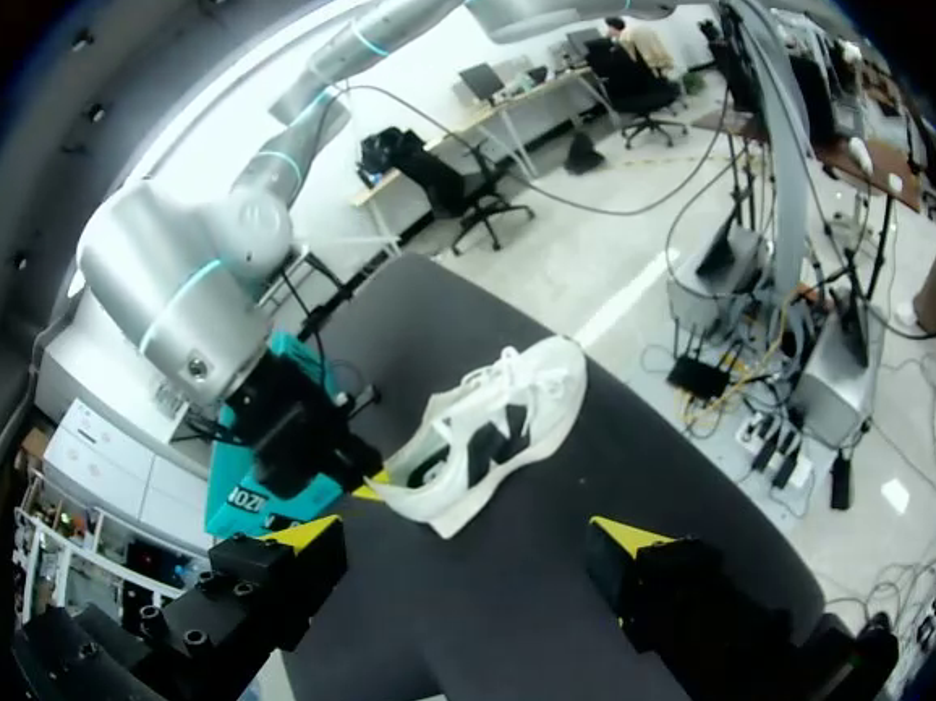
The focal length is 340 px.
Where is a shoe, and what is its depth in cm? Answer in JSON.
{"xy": [515, 408], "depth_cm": 36.9}
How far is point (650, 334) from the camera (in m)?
1.247
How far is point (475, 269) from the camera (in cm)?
220.9
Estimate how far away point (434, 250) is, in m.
2.730
